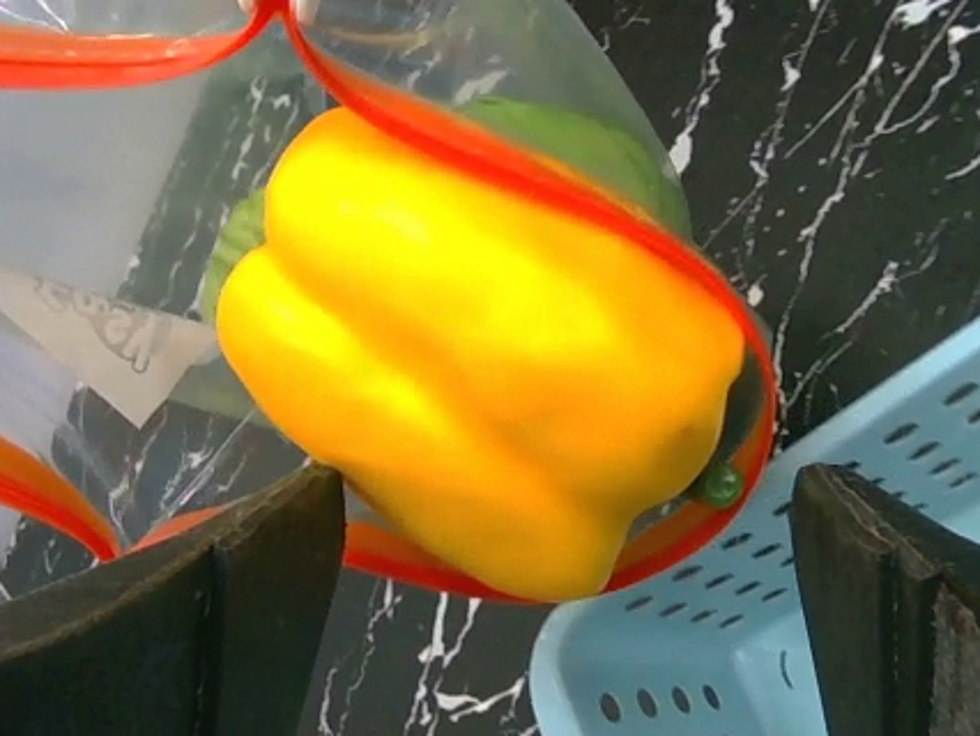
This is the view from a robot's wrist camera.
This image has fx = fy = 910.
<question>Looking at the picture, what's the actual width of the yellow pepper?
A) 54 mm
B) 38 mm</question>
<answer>A)</answer>
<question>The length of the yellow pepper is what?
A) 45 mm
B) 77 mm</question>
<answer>B)</answer>
